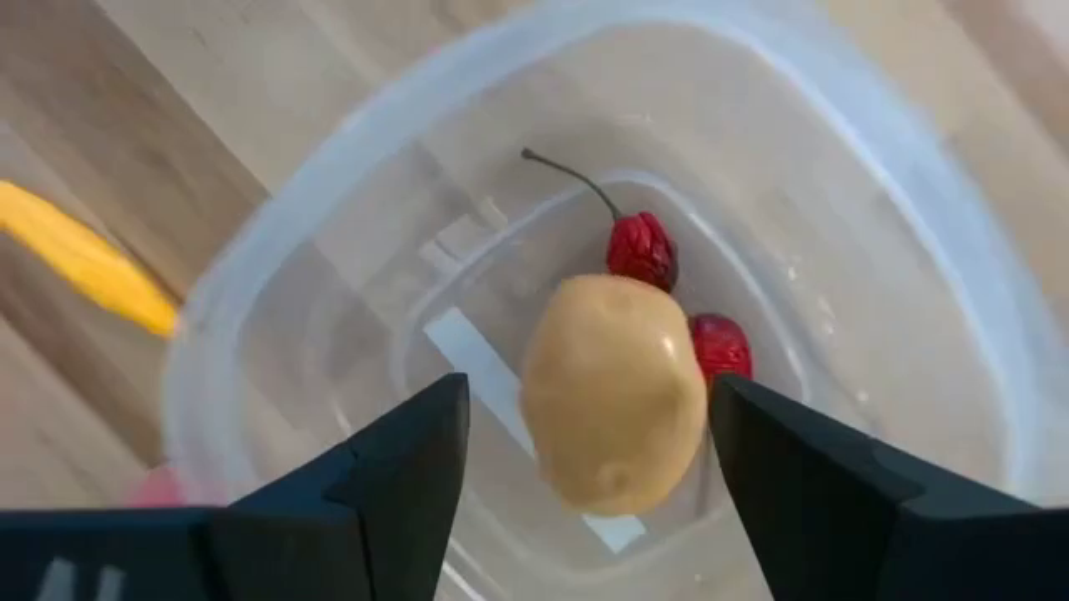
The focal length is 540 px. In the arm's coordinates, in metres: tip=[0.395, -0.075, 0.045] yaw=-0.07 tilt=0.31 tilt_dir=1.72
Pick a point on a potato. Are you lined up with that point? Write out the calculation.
Potato: at (613, 393)
Spot straight below the gripper: (593, 395)
Offset right in the image ≈ 0.004 m
Offset up in the image ≈ 0.002 m
Image right, in the arm's axes = (cos(yaw), sin(yaw)) = (cos(-0.07), sin(-0.07)) = (0.998, -0.070)
Image up, in the arm's axes = (-sin(yaw), cos(yaw)) = (0.070, 0.998)
Move = offset right × image right + offset up × image up = 0.004 × (0.998, -0.070) + 0.002 × (0.070, 0.998) = (0.004, 0.002) m
Goal = tip + move = (0.395, -0.075) + (0.004, 0.002) = (0.399, -0.073) m
Distance to move = √(0.004² + 0.002²) = 0.004 m
Lined up (within 0.02 m)? 0.004 < 0.02, so yes
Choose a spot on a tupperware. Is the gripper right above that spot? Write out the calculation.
Tupperware: at (301, 251)
Spot straight below the gripper: (593, 395)
Offset right in the image ≈ -0.085 m
Offset up in the image ≈ 0.031 m
Image right, in the arm's axes = (cos(yaw), sin(yaw)) = (cos(-0.07), sin(-0.07)) = (0.998, -0.070)
Image up, in the arm's axes = (-sin(yaw), cos(yaw)) = (0.070, 0.998)
Move = offset right × image right + offset up × image up = -0.085 × (0.998, -0.070) + 0.031 × (0.070, 0.998) = (-0.083, 0.037) m
Goal = tip + move = (0.395, -0.075) + (-0.083, 0.037) = (0.312, -0.038) m
Distance to move = √((-0.083)² + 0.037²) = 0.091 m
Lined up (within 0.02 m)? 0.091 ≥ 0.02, so no
